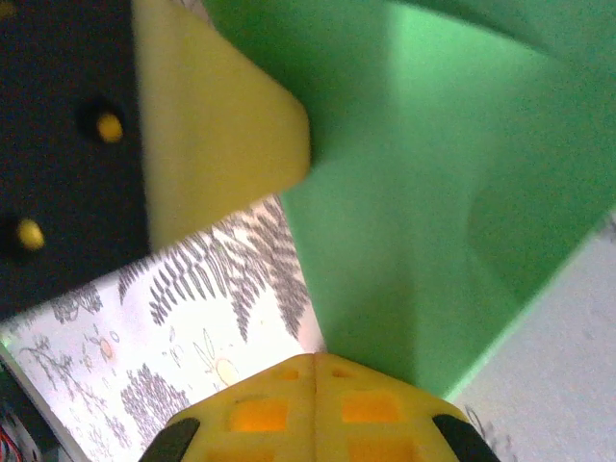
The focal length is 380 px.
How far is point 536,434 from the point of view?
0.222 feet

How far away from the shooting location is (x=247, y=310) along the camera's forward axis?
104mm

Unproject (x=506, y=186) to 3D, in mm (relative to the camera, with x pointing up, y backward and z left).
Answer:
(7, -60, -32)

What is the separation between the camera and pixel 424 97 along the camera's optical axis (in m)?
0.063

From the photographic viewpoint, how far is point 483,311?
0.067 metres

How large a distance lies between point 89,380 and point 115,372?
0.110 ft

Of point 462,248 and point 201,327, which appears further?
point 201,327

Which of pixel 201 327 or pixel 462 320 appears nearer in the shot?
pixel 462 320

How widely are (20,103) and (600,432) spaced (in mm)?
96

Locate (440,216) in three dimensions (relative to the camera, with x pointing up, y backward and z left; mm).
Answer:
(3, -67, -23)

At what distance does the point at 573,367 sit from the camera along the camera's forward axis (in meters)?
0.061

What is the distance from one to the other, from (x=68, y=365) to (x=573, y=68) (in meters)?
0.242

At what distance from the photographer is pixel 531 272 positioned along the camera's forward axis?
0.201 ft

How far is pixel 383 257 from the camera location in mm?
75

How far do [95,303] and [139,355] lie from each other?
0.105 feet

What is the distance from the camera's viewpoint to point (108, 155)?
4.6 cm

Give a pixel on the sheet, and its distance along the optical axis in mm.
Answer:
[432,221], 68 mm

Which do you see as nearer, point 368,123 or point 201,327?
point 368,123
